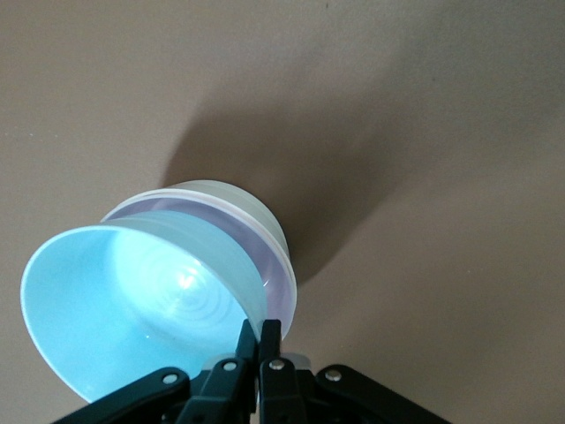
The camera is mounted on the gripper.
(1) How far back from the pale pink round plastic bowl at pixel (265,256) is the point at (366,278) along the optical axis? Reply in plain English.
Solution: By about 3.2 cm.
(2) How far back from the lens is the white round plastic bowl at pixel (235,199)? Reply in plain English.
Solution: About 19.8 cm from the camera.
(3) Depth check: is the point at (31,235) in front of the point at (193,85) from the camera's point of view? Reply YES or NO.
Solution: NO
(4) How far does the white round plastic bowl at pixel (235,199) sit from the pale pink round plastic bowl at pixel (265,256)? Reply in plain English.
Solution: Approximately 3.7 cm.
